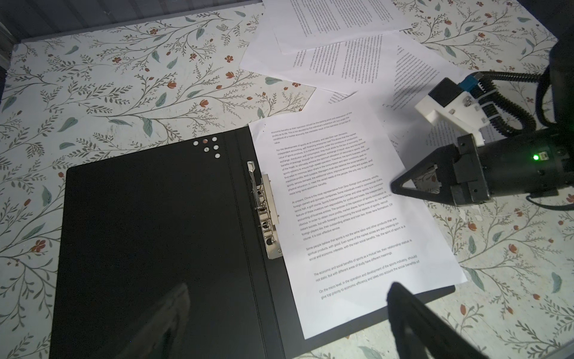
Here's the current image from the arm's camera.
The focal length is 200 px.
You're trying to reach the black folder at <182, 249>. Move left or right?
left
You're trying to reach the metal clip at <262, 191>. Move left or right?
left
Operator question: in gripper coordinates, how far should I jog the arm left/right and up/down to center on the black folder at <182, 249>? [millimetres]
138 millimetres to the left; 112 millimetres down
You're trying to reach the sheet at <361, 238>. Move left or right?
right
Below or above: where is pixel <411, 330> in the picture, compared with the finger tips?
below
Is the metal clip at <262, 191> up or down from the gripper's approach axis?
down
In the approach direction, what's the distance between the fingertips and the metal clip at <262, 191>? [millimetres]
194 millimetres
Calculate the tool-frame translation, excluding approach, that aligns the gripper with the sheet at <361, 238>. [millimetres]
107 millimetres to the right; 108 millimetres down
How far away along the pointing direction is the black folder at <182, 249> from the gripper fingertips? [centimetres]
14.3 centimetres
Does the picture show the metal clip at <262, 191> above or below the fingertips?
above
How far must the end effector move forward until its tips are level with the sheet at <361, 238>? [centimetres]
15.5 centimetres
